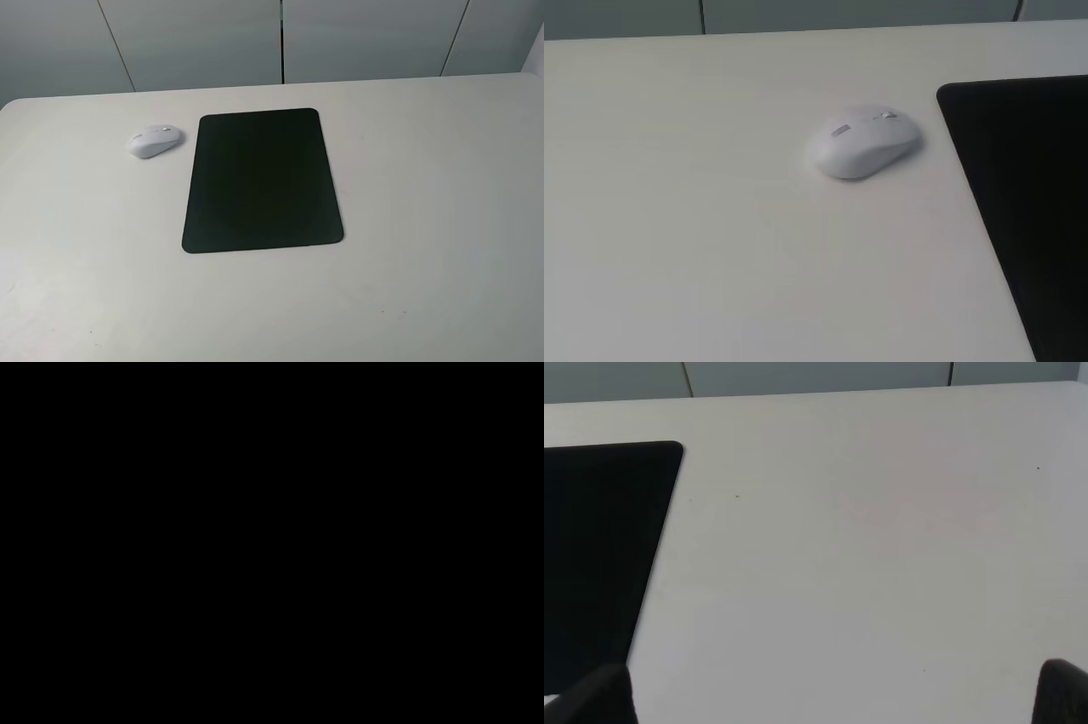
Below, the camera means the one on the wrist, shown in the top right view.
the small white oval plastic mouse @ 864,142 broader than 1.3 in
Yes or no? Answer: Yes.
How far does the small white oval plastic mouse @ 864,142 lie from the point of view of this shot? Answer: About 52.7 cm from the camera.
